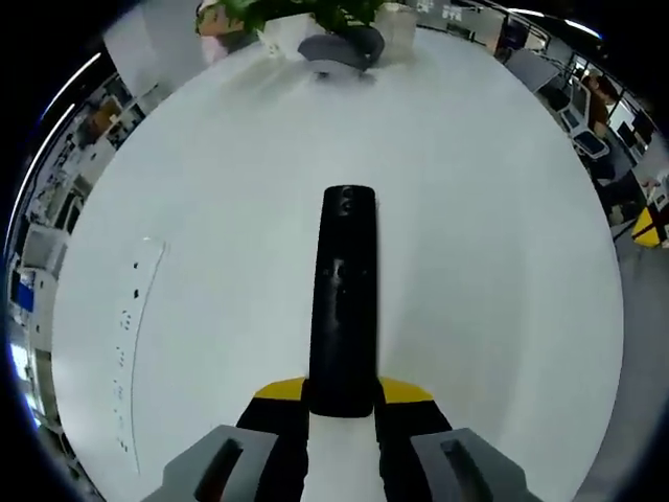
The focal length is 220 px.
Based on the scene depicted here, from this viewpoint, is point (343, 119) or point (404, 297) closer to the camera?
point (404, 297)

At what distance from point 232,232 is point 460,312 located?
0.631 feet

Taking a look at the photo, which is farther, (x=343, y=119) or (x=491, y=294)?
(x=343, y=119)

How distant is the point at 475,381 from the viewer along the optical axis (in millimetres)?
125

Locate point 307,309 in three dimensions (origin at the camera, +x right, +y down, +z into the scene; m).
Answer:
(-0.026, 0.028, 0.148)

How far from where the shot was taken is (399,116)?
0.213 m

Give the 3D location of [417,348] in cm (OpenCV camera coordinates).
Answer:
(4.8, 5.4, 13.6)

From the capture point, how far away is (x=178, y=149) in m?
0.229

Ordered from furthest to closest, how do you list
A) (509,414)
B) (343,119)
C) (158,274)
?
(343,119) → (158,274) → (509,414)

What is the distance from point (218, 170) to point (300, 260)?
0.153 metres

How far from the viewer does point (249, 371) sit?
0.135 metres

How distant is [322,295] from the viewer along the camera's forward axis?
125 millimetres

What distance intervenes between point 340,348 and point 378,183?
0.448 ft

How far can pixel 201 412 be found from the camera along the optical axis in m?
0.123

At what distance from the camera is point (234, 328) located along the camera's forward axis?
14.5 centimetres

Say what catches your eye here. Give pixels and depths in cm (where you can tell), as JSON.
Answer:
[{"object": "socket panel", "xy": [131, 345]}, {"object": "white round table", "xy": [481, 230], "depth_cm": 16.1}, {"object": "long black remote control", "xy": [343, 298], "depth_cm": 12.2}]

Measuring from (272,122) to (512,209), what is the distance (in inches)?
11.41

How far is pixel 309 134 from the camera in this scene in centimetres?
20.6
